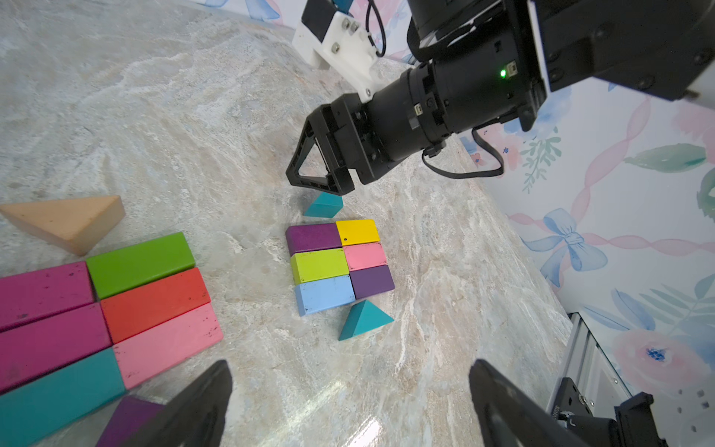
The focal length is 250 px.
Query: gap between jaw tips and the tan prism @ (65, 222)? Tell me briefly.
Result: That's about 20.8 centimetres.
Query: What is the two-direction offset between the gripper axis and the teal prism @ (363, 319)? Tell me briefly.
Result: You'd move 1.2 centimetres to the right and 10.3 centimetres down.
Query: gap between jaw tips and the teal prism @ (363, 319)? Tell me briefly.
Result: That's about 16.1 centimetres.
